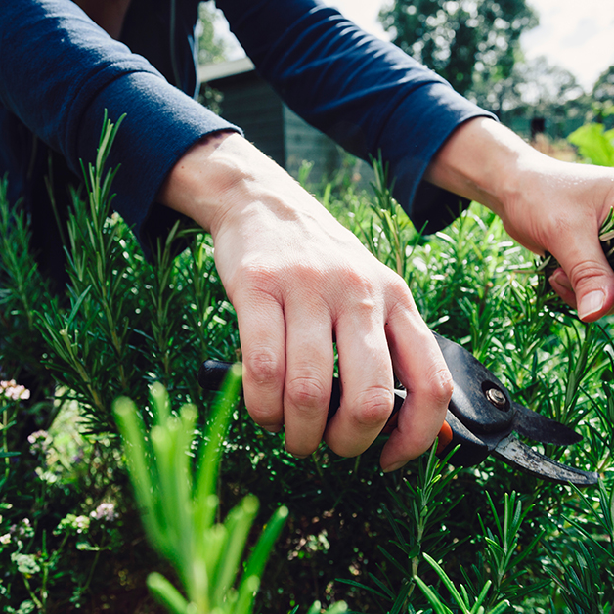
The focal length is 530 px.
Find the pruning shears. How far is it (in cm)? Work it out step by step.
Location: (472, 418)
Edge pixels: (205, 363), (595, 474)
Size in the image = sqrt((595 - 205)^2 + (474 - 363)^2) = 405 px
Real size: about 19.5 cm
Depth = focal length * real size / size in the image = 530 * 19.5 / 405 = 25.5 cm
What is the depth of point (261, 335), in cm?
22.2
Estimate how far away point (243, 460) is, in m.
0.300
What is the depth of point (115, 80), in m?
0.307
